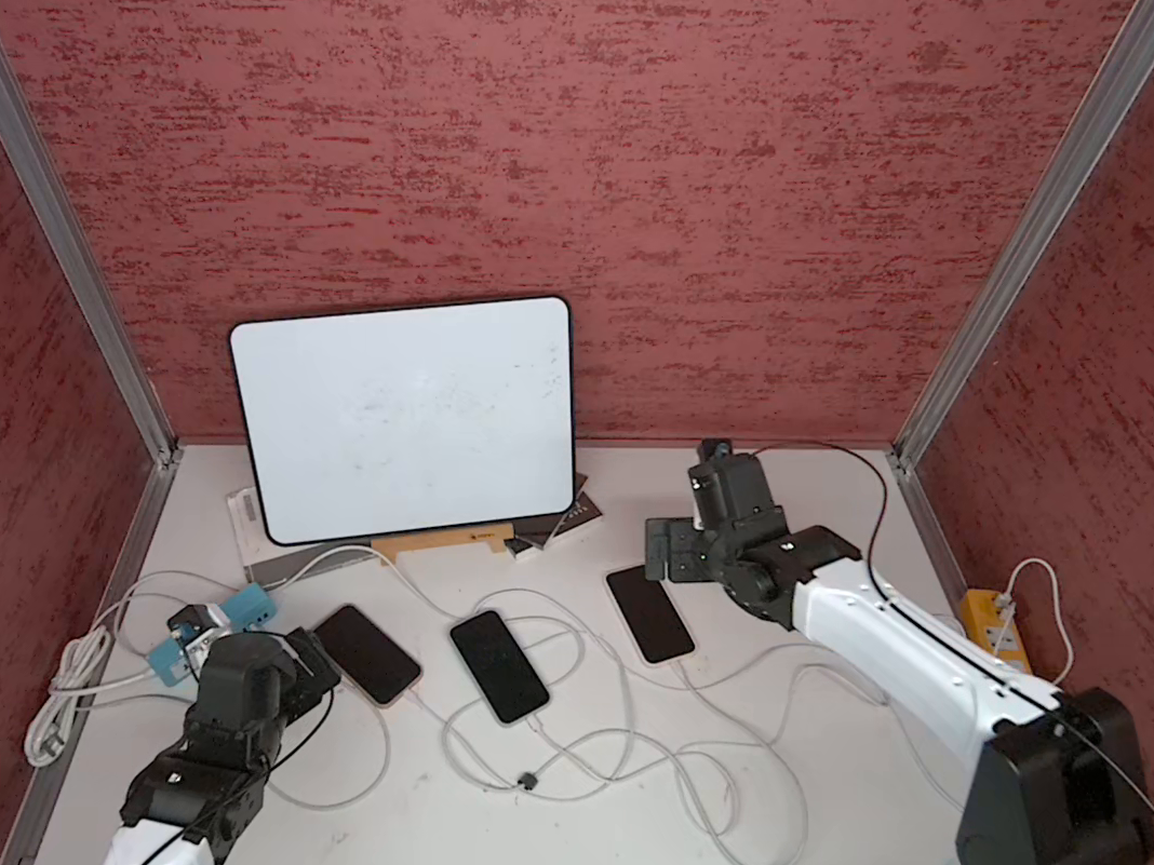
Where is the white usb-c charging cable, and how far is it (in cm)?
(385, 730), 93.5 cm
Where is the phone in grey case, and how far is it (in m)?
(509, 683), 0.974 m
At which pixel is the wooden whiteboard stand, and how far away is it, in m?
(455, 537), 1.054 m
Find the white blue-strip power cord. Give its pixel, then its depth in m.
(88, 649), 0.997 m
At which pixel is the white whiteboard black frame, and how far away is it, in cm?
(385, 419), 99.2 cm
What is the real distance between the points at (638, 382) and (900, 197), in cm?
40.6
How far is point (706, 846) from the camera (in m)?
0.854
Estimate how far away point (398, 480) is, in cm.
102.2
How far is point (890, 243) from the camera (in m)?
1.002
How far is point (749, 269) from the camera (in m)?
1.031
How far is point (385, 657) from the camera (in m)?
0.993
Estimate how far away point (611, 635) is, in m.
1.017
